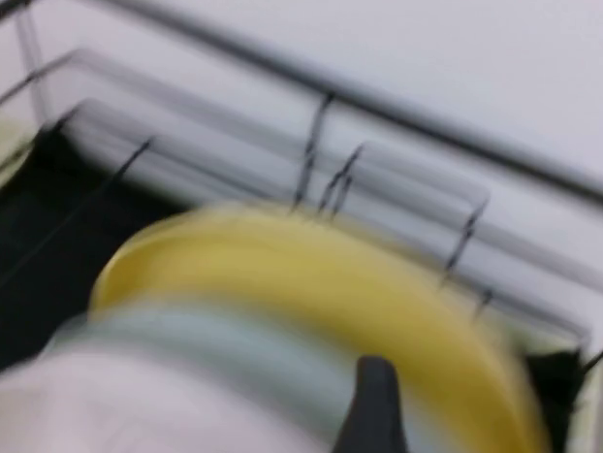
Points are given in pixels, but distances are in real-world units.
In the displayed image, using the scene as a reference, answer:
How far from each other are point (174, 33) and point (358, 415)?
0.276 meters

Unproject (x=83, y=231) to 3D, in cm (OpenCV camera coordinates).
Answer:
(-13.7, 0.3, 37.2)

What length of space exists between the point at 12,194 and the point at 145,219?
8.6 centimetres

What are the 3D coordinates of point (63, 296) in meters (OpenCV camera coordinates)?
(-0.140, 0.041, 0.347)

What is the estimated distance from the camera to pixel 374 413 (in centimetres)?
9.1

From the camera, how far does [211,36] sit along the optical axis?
12.20 inches

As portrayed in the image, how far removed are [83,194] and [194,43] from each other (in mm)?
136

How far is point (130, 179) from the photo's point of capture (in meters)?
0.402

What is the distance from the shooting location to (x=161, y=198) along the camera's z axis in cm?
40.0

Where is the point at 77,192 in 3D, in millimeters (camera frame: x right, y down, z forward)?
(-148, -22, 391)

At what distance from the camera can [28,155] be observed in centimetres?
40.2

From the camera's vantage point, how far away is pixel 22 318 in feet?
1.099

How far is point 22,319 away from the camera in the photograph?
1.097ft

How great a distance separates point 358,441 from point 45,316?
0.298 m

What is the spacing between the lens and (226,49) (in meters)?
0.313

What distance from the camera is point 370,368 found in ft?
0.352

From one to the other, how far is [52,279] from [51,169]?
3.43 inches
